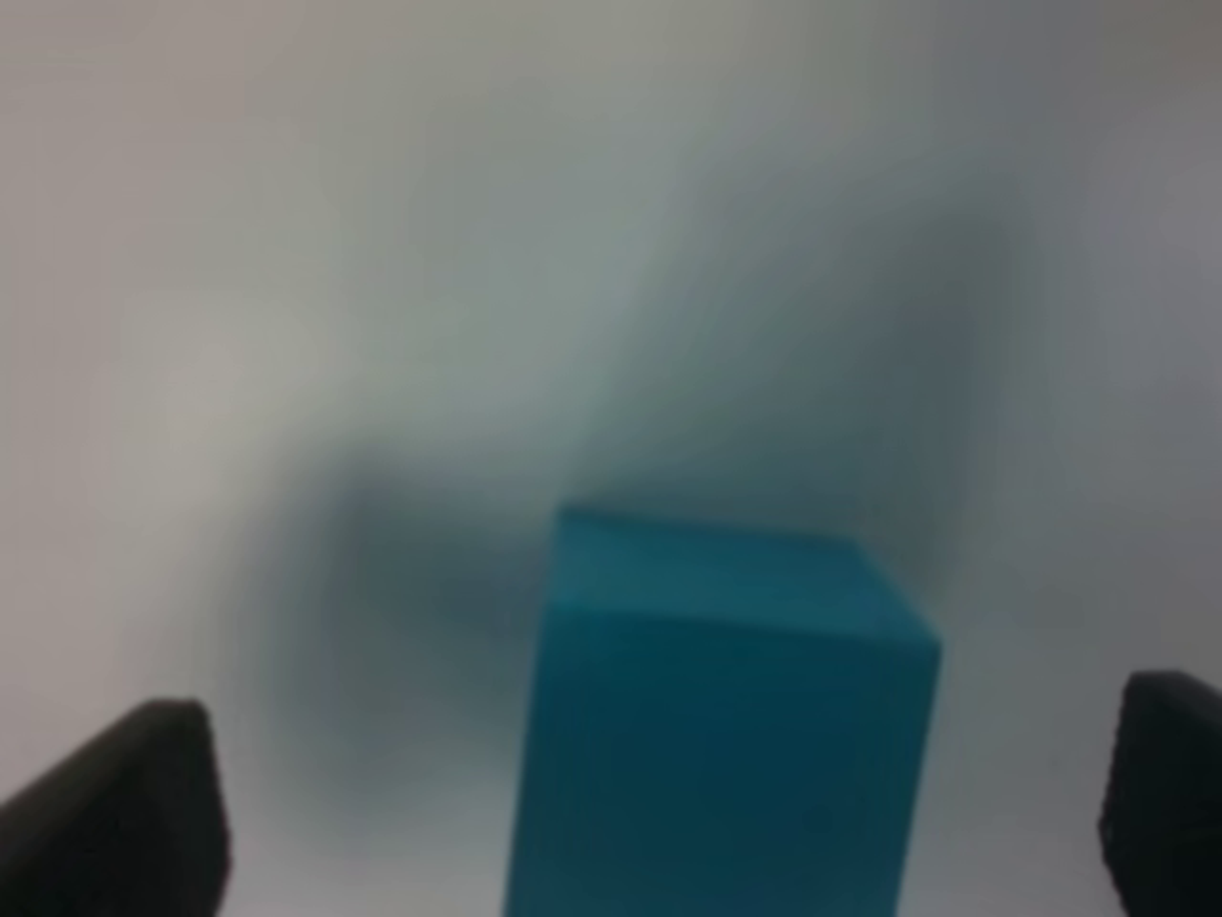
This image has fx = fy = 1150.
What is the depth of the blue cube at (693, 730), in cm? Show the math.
Physical size: about 3.6 cm
Endpoints: (529, 710), (921, 759)
Apparent size = sqrt((921 - 529)^2 + (759 - 710)^2) = 395 px
Depth = focal length * physical size / apparent size = 1150 * 3.6 / 395 = 10.5 cm
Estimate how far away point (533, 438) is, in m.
0.144
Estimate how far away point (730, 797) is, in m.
0.107
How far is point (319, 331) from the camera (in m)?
0.141
